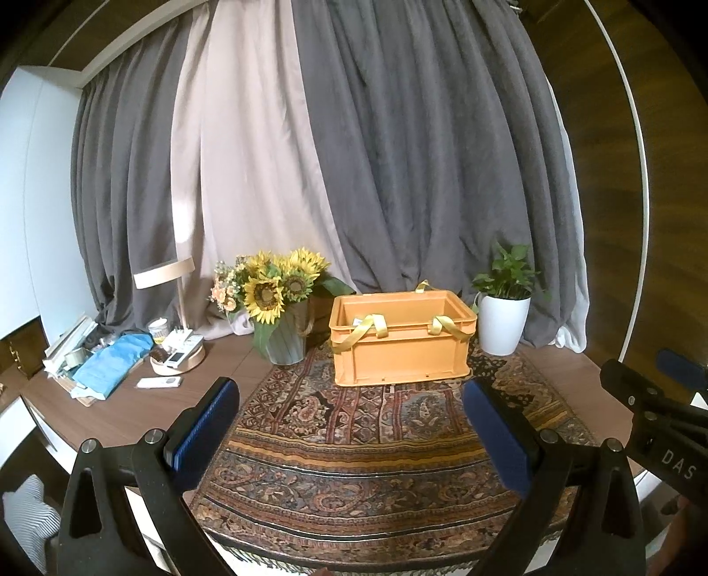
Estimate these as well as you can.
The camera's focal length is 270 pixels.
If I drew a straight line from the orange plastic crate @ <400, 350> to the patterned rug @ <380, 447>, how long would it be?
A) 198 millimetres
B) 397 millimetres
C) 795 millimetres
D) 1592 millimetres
A
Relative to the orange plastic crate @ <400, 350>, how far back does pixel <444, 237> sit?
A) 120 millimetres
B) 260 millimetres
A
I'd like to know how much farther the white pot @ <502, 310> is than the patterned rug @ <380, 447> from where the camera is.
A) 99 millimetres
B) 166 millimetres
B
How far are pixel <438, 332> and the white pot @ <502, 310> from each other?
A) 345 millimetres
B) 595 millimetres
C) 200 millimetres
C
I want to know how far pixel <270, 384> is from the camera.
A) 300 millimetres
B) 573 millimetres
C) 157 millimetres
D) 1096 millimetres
B
